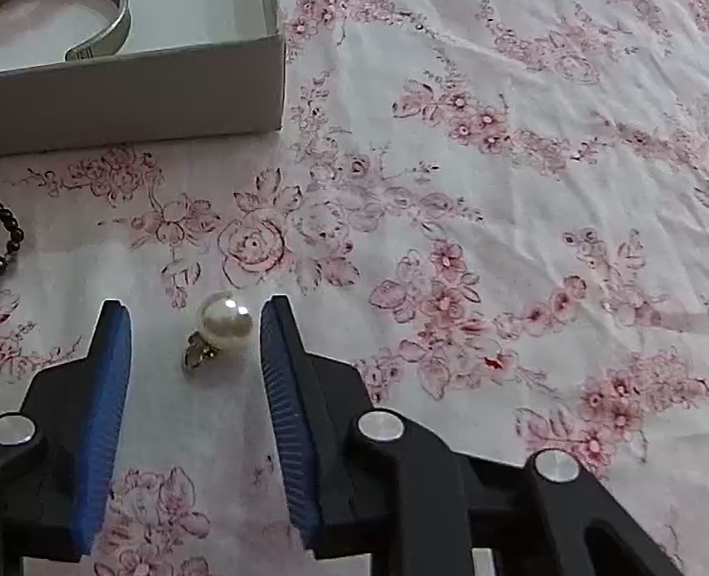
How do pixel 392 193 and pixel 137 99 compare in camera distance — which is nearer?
pixel 137 99

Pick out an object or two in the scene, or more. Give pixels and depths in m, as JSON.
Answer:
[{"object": "pearl earring", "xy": [219, 328], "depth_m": 0.127}]

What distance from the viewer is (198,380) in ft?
0.425

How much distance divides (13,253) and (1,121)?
0.037 metres

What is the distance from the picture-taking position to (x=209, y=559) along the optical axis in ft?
0.368

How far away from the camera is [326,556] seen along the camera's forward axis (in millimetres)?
74

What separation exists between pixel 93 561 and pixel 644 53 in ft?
0.814

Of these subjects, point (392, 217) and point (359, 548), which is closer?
point (359, 548)

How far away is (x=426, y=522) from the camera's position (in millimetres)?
69

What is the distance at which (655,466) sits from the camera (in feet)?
0.435

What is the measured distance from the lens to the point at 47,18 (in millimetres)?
174

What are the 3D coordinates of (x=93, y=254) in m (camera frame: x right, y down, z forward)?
(-0.066, -0.007, 0.139)

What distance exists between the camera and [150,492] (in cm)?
11.6

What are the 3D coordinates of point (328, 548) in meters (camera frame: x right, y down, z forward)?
(-0.001, 0.035, 0.073)

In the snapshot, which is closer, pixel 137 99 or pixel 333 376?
pixel 333 376

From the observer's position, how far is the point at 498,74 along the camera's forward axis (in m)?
0.187

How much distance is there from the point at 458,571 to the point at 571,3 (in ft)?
0.740
